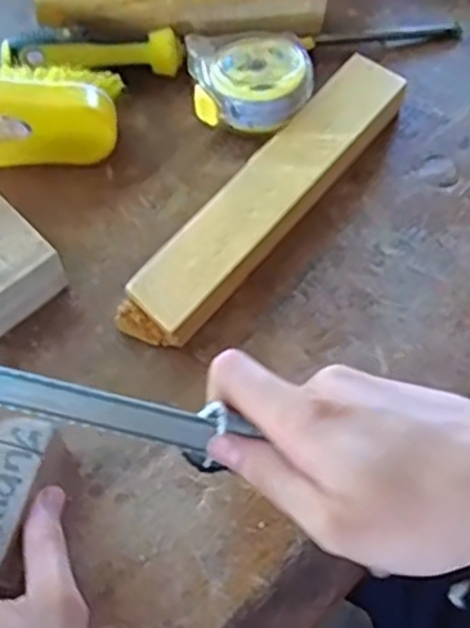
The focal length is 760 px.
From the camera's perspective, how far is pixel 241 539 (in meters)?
0.35

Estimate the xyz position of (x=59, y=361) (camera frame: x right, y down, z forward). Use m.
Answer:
(-0.091, 0.025, 0.393)

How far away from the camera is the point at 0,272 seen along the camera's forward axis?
38.2cm

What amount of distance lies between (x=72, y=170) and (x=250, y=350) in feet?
0.51

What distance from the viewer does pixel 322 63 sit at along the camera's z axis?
0.51 meters

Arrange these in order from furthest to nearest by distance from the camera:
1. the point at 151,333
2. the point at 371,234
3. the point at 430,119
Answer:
the point at 430,119 > the point at 371,234 > the point at 151,333

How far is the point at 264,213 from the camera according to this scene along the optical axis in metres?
0.42

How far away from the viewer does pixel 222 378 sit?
30.9 cm

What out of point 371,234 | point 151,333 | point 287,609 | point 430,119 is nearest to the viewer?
point 287,609

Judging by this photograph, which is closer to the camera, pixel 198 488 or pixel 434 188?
pixel 198 488

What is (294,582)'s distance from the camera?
1.136ft

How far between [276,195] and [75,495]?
0.19 m

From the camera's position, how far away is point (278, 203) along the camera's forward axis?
42.0cm

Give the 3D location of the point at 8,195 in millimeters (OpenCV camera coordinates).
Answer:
(-129, -66, 441)

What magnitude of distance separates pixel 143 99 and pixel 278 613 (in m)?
0.32

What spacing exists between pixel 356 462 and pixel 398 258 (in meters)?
0.18

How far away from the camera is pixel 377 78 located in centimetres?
47.0

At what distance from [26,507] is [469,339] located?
0.24 meters

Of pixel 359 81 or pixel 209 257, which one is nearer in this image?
pixel 209 257

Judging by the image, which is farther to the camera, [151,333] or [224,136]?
[224,136]

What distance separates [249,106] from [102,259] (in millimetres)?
123

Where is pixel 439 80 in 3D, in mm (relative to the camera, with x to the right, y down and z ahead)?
(129, -145, 501)

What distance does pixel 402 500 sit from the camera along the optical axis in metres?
0.27
